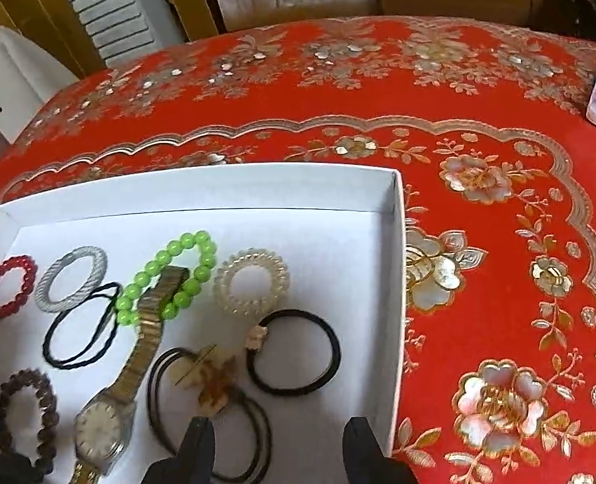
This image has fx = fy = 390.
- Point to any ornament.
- [207, 381]
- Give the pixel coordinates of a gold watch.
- [104, 431]
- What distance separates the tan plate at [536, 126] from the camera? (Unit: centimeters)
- I can't answer that: there isn't a tan plate in the photo.
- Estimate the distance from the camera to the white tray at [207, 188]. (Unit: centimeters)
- About 23.7cm.
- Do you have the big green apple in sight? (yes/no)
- no
